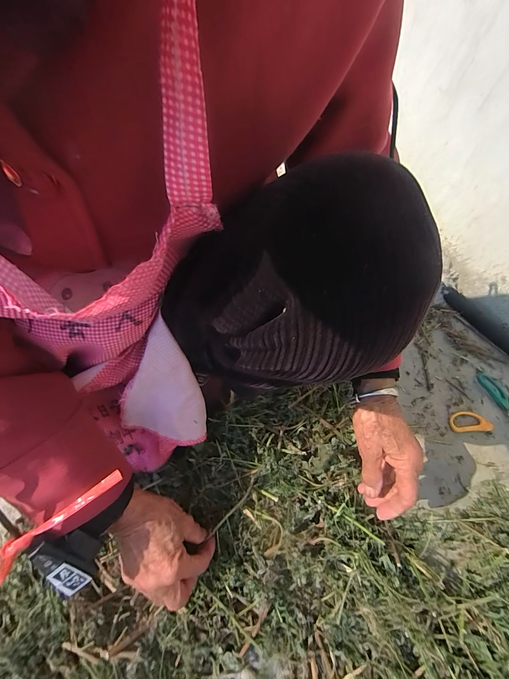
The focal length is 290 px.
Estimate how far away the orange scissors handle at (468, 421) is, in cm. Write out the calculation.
Endpoints: (449, 425), (492, 424)
Actual span: about 8.4 cm
Span in the image = sqrt((492 - 449)^2 + (425 - 424)^2) = 43 px
Distance from the camera = focal length * actual span / span in the image = 290 * 8.4 / 43 = 56.7 cm
